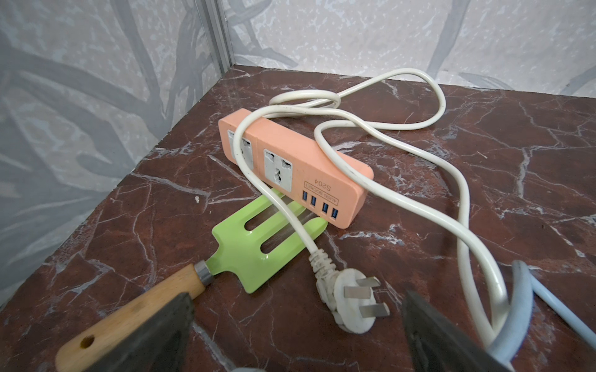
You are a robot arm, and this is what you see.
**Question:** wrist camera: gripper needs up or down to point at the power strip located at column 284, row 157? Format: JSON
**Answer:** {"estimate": "up"}

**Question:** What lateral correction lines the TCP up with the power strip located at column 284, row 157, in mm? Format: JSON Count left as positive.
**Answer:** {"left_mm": 11}

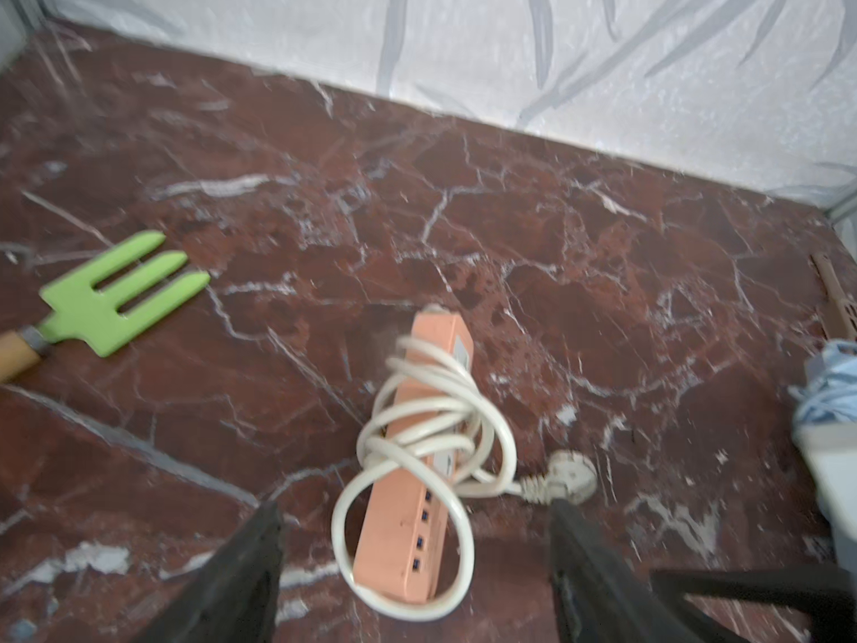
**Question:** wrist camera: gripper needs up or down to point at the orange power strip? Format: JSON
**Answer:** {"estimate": "down"}

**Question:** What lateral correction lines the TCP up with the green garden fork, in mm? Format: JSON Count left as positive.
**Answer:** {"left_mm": 232}

